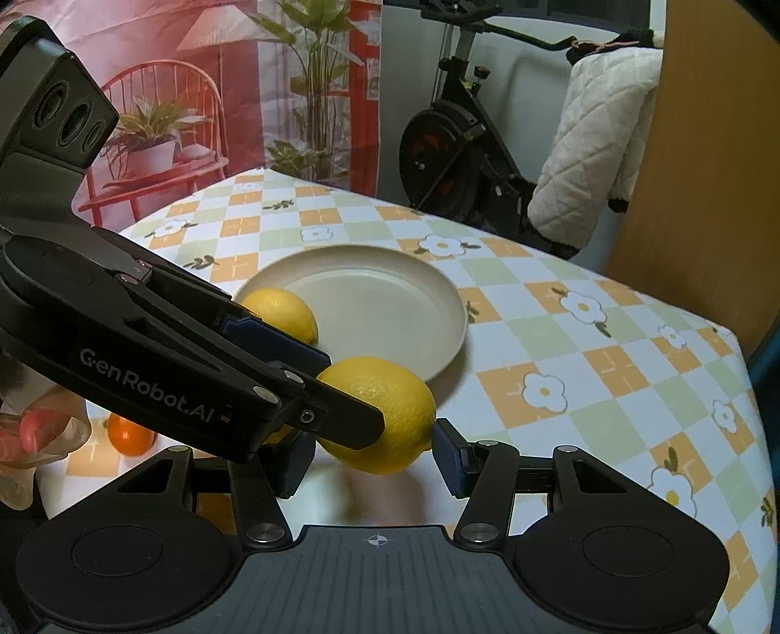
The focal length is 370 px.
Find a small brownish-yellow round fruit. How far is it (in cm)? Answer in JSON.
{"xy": [277, 307], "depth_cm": 24.5}
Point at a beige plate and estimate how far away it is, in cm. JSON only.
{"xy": [380, 302], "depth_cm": 32.7}
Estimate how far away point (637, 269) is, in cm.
47.8
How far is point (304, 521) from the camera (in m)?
0.191
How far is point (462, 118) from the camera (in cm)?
102.9
